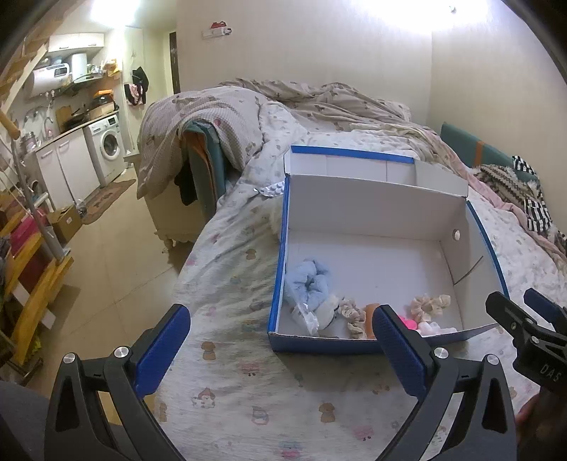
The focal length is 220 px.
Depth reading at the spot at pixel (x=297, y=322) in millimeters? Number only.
296
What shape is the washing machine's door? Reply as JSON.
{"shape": "round"}
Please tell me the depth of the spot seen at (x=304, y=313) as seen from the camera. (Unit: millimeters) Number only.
263
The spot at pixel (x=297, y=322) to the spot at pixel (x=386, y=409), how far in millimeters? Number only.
180
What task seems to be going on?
The gripper seems to be picking up or putting away soft items in an open bin.
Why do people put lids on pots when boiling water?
A lid traps heat, so the water boils faster.
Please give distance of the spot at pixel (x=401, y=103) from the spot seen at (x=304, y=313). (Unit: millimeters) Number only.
1934
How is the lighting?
The room is brightly lit, with glare near the top of the image.
